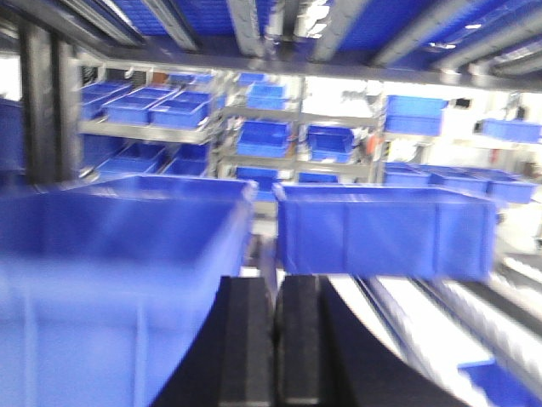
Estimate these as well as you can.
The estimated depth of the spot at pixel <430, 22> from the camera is 70.9 centimeters.
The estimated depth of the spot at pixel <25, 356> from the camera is 28.3 centimeters.
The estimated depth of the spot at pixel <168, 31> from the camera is 85.4 centimeters.
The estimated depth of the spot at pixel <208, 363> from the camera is 8.3 centimeters.
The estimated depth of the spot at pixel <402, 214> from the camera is 85.9 centimeters.
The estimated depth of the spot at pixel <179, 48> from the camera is 98.1 centimeters.
